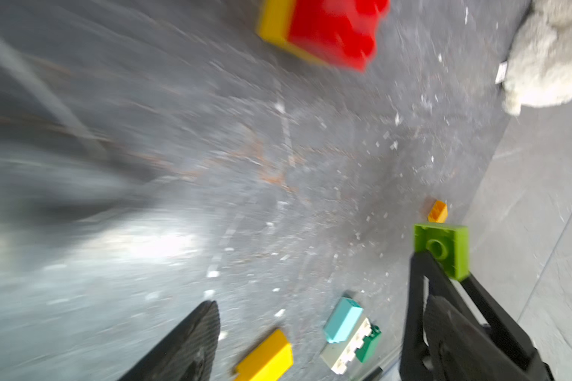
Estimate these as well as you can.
(1) Which direction, up or down in its own view, must the hand go to point right at the yellow brick at 264,366?
Solution: down
(2) How far forward, along the gripper's axis, is the yellow brick at 264,366 from the tips of the jaws, in cm? Just the number.
Solution: 4.3
(3) The yellow brick at 264,366 on the left side of the tool?
Solution: yep
